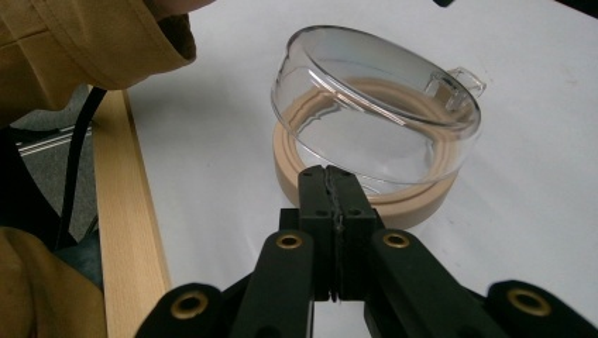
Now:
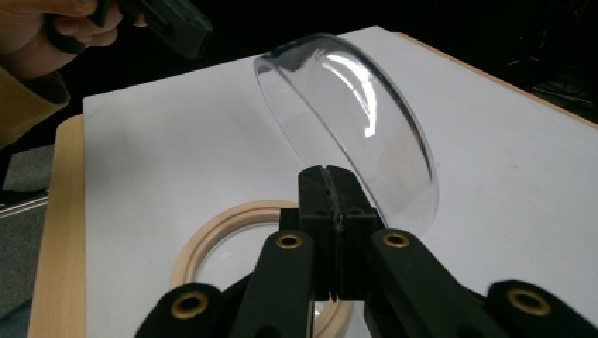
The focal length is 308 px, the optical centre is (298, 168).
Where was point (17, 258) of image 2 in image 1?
[42, 193]
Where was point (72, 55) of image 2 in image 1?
out of view
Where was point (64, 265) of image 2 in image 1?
[120, 169]
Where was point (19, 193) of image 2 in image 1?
[33, 132]
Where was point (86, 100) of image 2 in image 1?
hidden
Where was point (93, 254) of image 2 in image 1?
[151, 156]
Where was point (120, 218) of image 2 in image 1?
[171, 126]
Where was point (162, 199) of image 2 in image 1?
[211, 108]
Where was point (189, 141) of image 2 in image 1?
[229, 55]
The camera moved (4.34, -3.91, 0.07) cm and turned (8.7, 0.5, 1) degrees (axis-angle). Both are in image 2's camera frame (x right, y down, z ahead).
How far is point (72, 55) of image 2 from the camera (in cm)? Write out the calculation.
Match in image 1: out of view, so can't triangulate
Depth by eye: about 26.7 cm
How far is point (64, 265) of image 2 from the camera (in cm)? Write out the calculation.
Match in image 1: (120, 169)
Lens distortion: small
Without the rotation = (120, 169) rotated by (-8.7, -0.5, -1) degrees = (115, 219)
Parallax in x = 115 - 64 = 51 px
Pixels from centre = 115 - 298 = -183 px
Depth = (focal length * move right - pixels from centre * move ahead) / parallax = (308 * 4.34 - (-183) * 0.07) / 51 = (1336.72 - (-12.81)) / 51 = 1349.53 / 51 = 26.5 cm
